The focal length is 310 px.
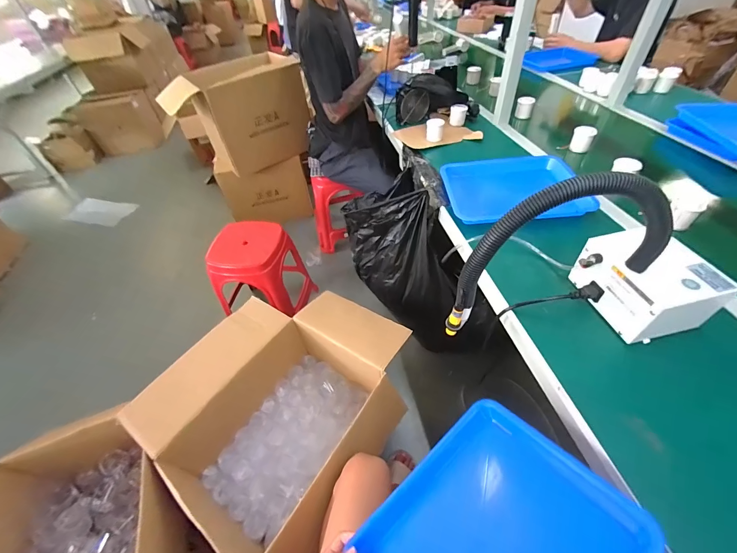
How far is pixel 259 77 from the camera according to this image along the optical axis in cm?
139.0

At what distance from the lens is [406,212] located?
0.935 m

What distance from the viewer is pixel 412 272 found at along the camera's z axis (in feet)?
3.489

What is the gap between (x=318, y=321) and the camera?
996mm

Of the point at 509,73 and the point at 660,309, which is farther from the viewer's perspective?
the point at 509,73

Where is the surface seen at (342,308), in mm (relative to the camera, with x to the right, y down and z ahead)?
(-83, 104, 997)

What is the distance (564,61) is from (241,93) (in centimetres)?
156.2

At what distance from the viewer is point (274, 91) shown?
4.872 feet

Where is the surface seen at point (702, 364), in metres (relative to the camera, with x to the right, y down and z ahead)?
(0.495, 0.130, 0.462)

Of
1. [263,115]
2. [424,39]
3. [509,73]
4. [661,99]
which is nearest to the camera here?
[509,73]

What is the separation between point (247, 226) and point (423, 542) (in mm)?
1103

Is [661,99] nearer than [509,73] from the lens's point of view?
No

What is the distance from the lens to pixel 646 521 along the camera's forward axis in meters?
0.331

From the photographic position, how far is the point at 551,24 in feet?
5.475

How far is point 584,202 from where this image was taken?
723 mm

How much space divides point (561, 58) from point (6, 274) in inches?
124.46

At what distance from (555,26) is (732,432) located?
80.98 inches

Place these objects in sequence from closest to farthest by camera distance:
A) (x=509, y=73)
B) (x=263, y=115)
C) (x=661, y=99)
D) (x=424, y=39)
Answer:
(x=509, y=73)
(x=661, y=99)
(x=263, y=115)
(x=424, y=39)

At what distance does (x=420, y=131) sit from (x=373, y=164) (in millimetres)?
361

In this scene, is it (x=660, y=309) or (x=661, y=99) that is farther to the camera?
(x=661, y=99)

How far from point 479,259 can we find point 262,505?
0.891 m

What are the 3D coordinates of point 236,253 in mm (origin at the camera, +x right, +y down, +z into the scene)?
(-507, -86, 1193)

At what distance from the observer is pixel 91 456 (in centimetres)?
85.8
